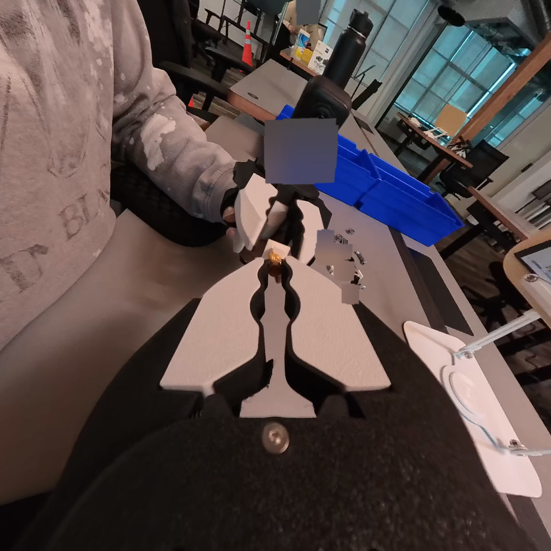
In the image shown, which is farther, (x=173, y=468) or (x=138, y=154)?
(x=138, y=154)

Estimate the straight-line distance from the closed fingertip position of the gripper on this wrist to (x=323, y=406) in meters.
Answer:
0.096

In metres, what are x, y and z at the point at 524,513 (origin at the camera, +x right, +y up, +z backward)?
(0.303, -0.289, -0.281)

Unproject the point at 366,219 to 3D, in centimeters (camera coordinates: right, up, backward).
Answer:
(25.6, 15.5, -64.6)

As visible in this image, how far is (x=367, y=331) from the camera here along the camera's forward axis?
80 mm

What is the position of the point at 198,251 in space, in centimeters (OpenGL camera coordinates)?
(-10.7, 3.4, -32.3)

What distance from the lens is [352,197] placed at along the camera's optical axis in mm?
636

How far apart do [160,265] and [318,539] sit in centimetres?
29.3

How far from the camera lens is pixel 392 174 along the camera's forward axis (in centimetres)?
76.7

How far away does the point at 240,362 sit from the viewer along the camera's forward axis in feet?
0.228

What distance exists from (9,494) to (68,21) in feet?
1.013

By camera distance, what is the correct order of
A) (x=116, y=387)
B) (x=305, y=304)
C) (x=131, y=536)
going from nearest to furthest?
(x=131, y=536) < (x=116, y=387) < (x=305, y=304)

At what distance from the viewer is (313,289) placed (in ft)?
0.330

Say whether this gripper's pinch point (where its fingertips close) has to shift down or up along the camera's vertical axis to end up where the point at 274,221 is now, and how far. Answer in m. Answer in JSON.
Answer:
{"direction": "up", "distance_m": 0.044}

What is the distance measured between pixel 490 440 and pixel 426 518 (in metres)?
0.441

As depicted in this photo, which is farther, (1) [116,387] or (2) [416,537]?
(1) [116,387]

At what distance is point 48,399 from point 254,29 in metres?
6.828

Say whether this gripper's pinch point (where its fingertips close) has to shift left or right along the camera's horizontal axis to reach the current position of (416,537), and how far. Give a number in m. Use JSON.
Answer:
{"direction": "right", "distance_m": 0.023}

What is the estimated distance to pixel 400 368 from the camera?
0.068 metres

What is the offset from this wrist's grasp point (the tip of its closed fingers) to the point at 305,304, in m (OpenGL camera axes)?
(0.012, -0.020, 0.052)

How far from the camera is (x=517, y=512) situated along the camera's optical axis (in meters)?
0.278

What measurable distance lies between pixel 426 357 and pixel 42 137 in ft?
1.682

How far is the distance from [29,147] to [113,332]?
0.500ft

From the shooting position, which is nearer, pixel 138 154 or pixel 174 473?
pixel 174 473

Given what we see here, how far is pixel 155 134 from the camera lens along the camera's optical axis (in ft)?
0.994

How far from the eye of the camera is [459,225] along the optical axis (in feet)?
2.151

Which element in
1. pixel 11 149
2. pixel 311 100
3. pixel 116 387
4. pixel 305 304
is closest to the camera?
pixel 116 387
